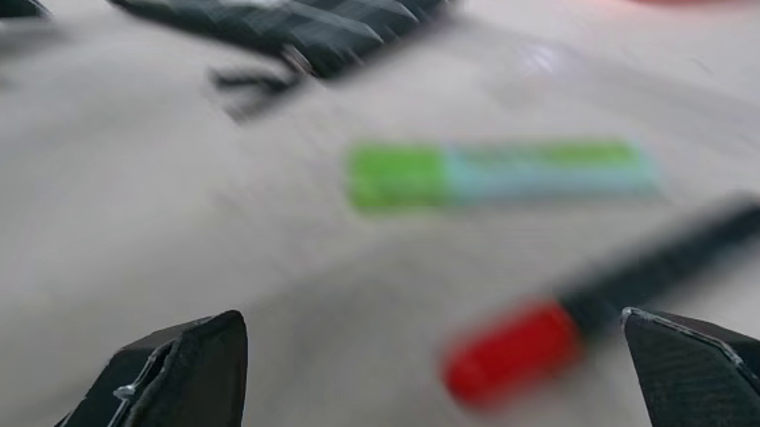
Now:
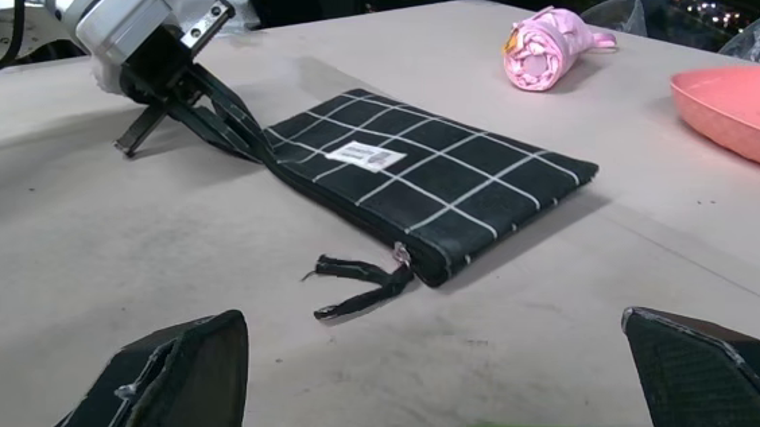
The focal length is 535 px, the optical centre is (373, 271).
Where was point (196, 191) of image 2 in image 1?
[106, 45]
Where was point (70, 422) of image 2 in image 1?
on the gripper
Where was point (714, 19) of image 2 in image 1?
out of view
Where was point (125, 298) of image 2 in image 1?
[41, 119]
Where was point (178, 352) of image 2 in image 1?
on the gripper
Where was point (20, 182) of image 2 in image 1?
out of view
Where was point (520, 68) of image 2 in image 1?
out of view
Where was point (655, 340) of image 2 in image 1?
on the gripper
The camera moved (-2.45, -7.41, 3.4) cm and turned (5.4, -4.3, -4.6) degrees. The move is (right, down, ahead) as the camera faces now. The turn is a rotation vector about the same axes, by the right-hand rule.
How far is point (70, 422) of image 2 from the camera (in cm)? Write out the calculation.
Match in image 1: it moves with the camera, so can't triangulate
Depth by eye ≈ 6.1 cm
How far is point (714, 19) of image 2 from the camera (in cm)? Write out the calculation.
Match in image 1: out of view, so can't triangulate
Depth by eye ≈ 87.7 cm
